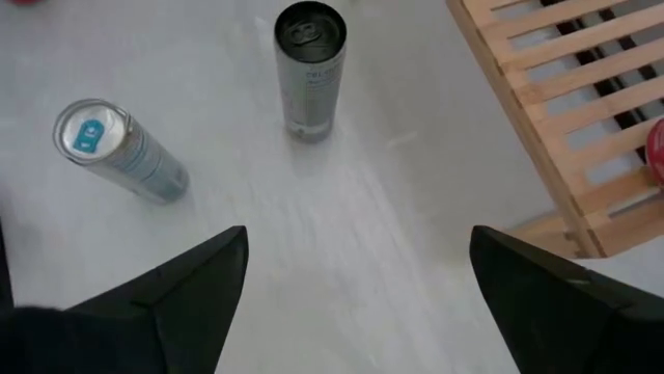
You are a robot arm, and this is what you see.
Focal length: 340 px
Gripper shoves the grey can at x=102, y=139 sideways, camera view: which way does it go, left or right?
Left.

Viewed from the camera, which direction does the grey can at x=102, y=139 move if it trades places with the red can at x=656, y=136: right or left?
Right.

